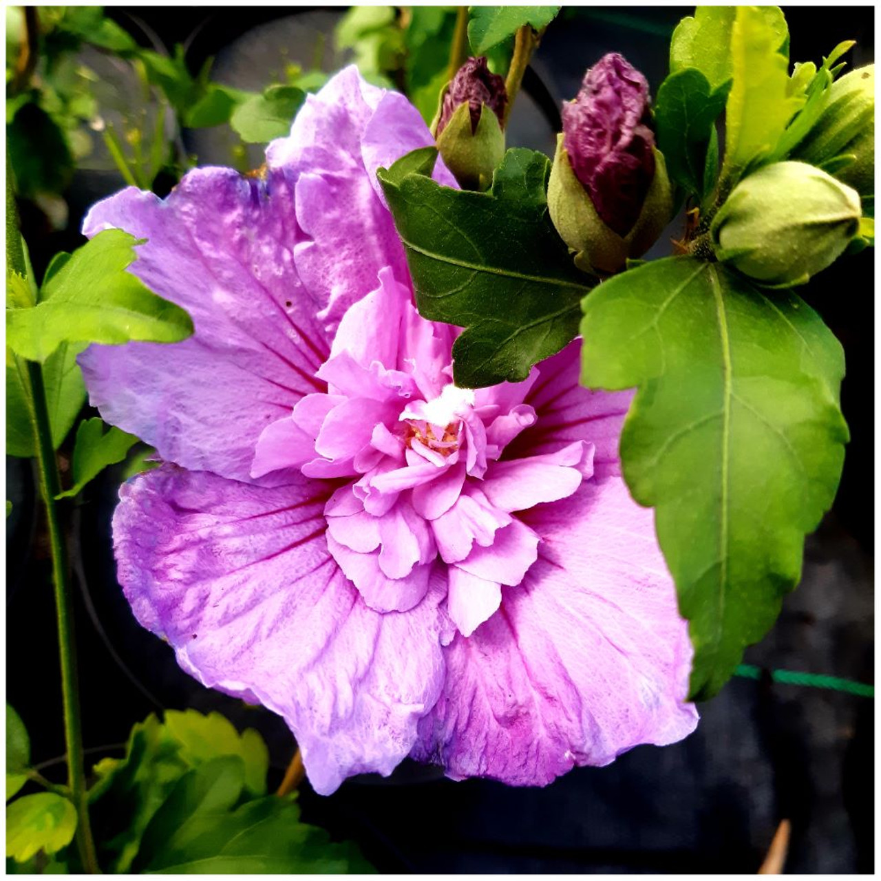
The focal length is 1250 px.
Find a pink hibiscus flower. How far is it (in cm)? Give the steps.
Position in the image: (376, 485)
Edges: (175, 189), (566, 765)
Span in pixels = sqrt((566 - 175)**2 + (765 - 189)**2) = 696 px
Real span ~ 10.3 cm
Distance = focal length * real span / span in pixels = 1250 * 10.3 / 696 = 18.5 cm
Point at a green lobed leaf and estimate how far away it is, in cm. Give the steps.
Position in the image: (723, 437)
Edges: (687, 257), (754, 641)
Span in pixels = sqrt((754 - 687)**2 + (641 - 257)**2) = 390 px
Real span ~ 4.7 cm
Distance = focal length * real span / span in pixels = 1250 * 4.7 / 390 = 15.1 cm
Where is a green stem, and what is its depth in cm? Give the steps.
Position in the image: (59, 559)
Edges: (12, 173), (91, 871)
Span in pixels = sqrt((91 - 12)**2 + (871 - 173)**2) = 702 px
Real span ~ 11.2 cm
Distance = focal length * real span / span in pixels = 1250 * 11.2 / 702 = 19.9 cm
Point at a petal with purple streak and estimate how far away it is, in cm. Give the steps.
Position in the image: (277, 614)
Edges: (124, 484), (415, 736)
Span in pixels = sqrt((415 - 124)**2 + (736 - 484)**2) = 385 px
Real span ~ 5.5 cm
Distance = focal length * real span / span in pixels = 1250 * 5.5 / 385 = 17.9 cm
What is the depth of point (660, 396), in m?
0.151
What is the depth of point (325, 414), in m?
0.186
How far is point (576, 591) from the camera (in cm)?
18.7
